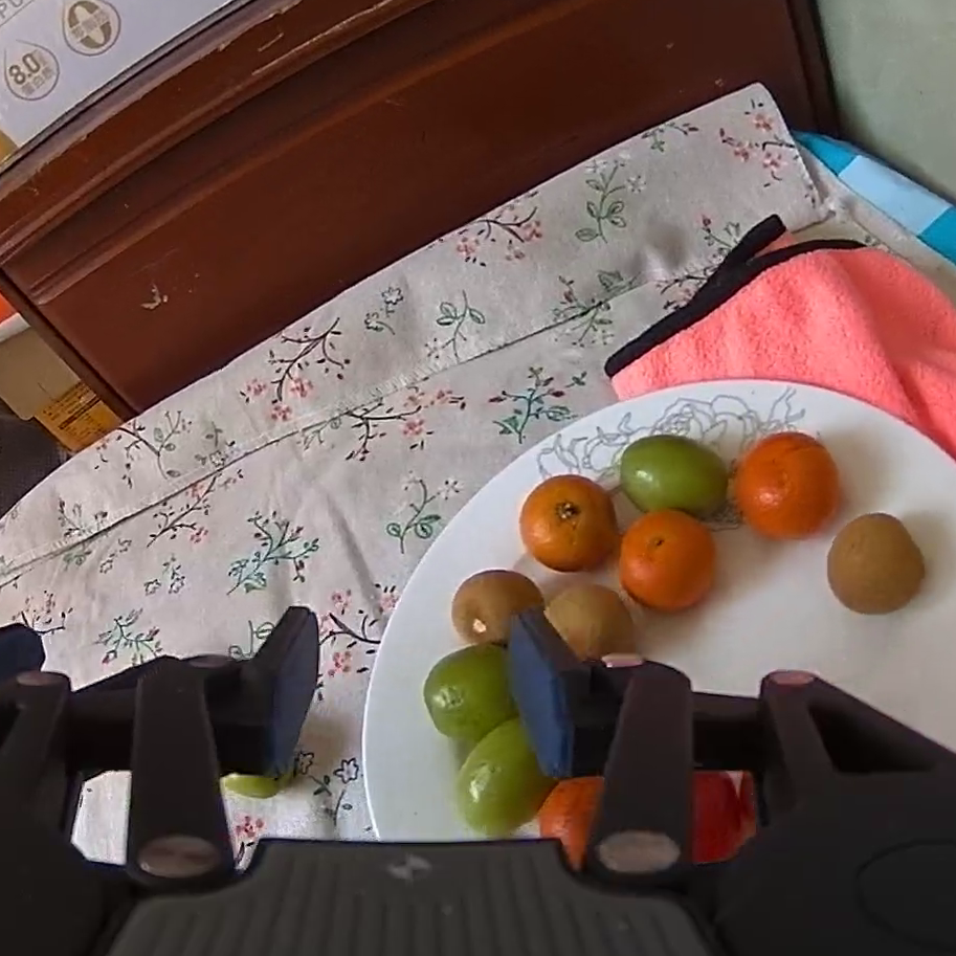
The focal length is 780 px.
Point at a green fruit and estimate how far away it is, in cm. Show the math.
Location: (665, 469)
Opposite edges: (671, 508), (676, 435)
Size in the image = sqrt((676 - 671)^2 + (508 - 435)^2) = 73 px
Physical size ≈ 2.3 cm
Depth = focal length * physical size / size in the image = 780 * 2.3 / 73 = 24.6 cm
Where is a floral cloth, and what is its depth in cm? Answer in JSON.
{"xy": [310, 469], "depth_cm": 36.4}
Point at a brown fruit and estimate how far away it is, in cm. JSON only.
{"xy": [874, 563], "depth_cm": 17.7}
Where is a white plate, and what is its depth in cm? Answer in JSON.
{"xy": [950, 663], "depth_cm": 16.2}
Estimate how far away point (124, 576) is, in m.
0.382
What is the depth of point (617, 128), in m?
0.359
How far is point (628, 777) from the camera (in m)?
0.070
